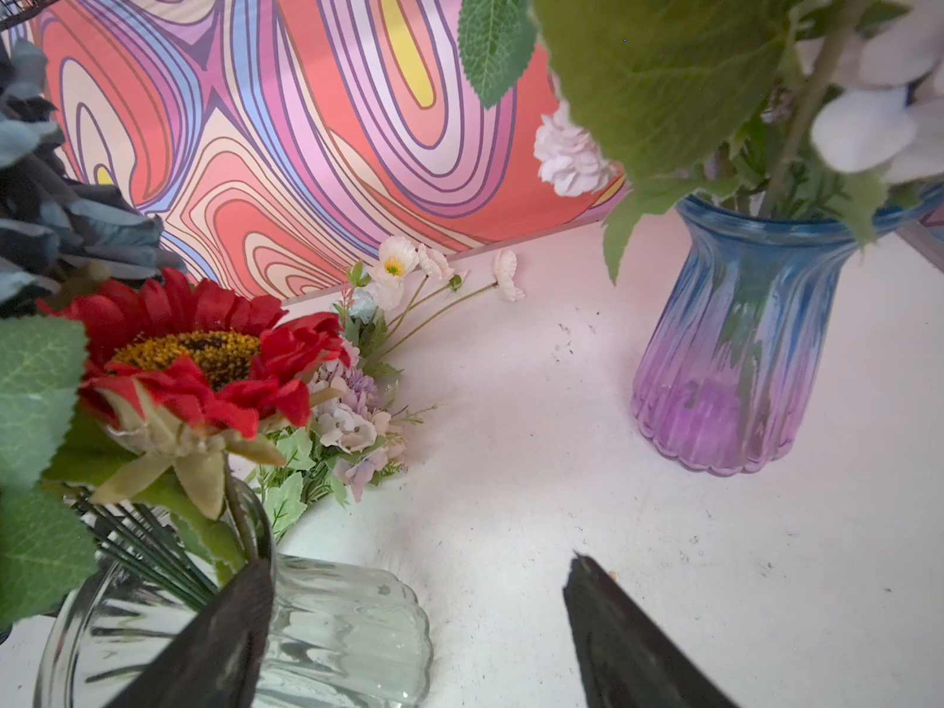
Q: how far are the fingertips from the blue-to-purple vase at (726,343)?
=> It measures 22.8 centimeters.
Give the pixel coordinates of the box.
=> I can't see the box here.
